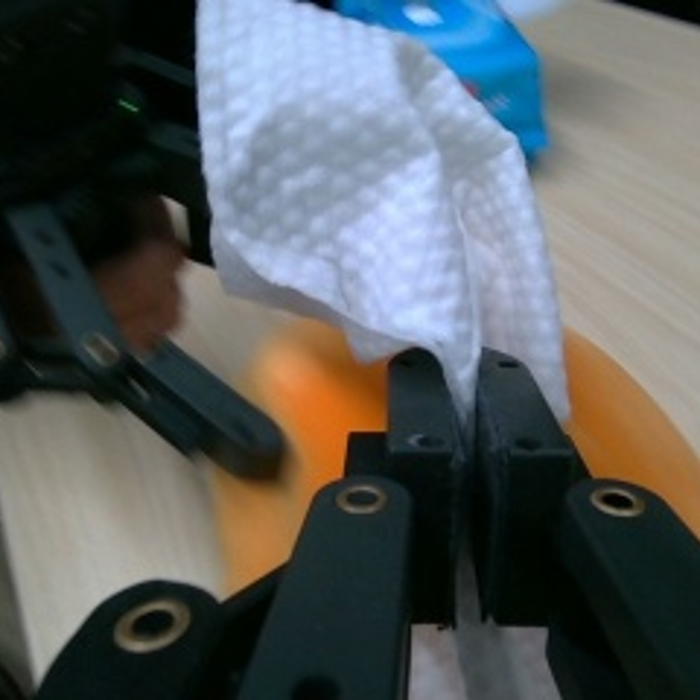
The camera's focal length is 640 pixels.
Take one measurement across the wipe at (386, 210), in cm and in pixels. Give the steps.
True size ≈ 6.0 cm
Opposite edges: (212, 230), (531, 194)
Size in the image = √((531 − 212)² + (230 − 194)²) = 321 px
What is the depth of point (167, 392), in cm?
14.0
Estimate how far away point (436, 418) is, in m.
0.080
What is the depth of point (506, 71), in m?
0.356
